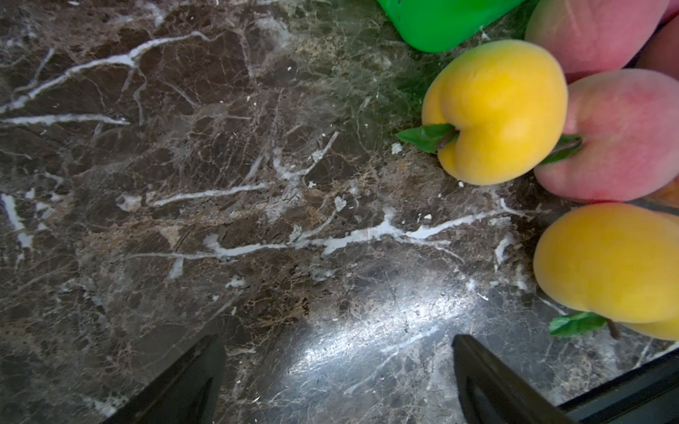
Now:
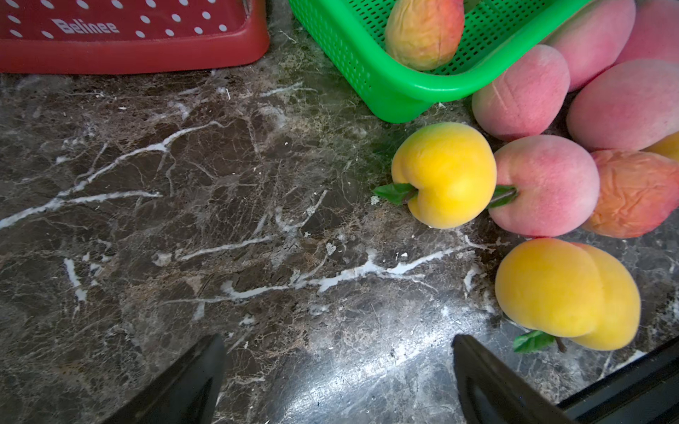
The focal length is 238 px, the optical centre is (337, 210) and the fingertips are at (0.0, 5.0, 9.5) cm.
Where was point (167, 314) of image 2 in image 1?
[136, 270]
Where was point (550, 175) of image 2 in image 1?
[641, 117]
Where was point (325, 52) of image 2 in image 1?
out of view
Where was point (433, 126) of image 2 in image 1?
[488, 45]
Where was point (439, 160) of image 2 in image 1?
[500, 85]
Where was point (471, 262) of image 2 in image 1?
[505, 230]
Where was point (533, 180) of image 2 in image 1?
[613, 124]
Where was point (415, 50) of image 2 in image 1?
out of view
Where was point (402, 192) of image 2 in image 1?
[434, 137]
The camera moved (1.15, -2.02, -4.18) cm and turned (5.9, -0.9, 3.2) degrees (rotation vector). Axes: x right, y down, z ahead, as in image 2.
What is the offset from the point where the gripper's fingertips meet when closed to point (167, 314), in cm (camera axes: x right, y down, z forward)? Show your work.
In image 1: (136, 270)
Lens distortion: small
With the camera's turn undone = (136, 270) rotated by (-5.9, 0.9, -3.2) degrees = (140, 307)
Shift in x = 140 - 167 = -27 px
Pixels from centre = 140 - 337 = -197 px
Depth = (focal length · move right - pixels from centre · move ahead) / shift = (238 · 1.15 - (-197) · (-4.18)) / (-27) = (273.7 - 823.46) / (-27) = -549.76 / (-27) = 20.4 cm
Right of the camera ≈ -14.6 cm
Down from the camera ≈ 8.4 cm
From the fingertips = (right, down, depth) - fingertips = (-14.6, 8.4, 20.4) - (0.0, 5.0, 9.5) = (-14.6, 3.4, 10.9) cm
Is that point where the fingertips would close? no
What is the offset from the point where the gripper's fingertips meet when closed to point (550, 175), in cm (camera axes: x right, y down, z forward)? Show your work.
In image 1: (641, 117)
Lens distortion: small
With the camera's turn undone = (641, 117) rotated by (-5.9, 0.9, -3.2) degrees = (634, 126)
Shift in x = 634 - 550 = 84 px
Pixels from centre = 634 - 337 = 297 px
Depth = (focal length · move right - pixels from centre · move ahead) / shift = (238 · 1.15 - 297 · (-4.18)) / 84 = (273.7 - (-1241.46)) / 84 = 1515.16 / 84 = 18.0 cm
Right of the camera ≈ 16.2 cm
Down from the camera ≈ -2.5 cm
From the fingertips = (right, down, depth) - fingertips = (16.2, -2.5, 18.0) - (0.0, 5.0, 9.5) = (16.2, -7.5, 8.5) cm
Is that point where the fingertips would close? no
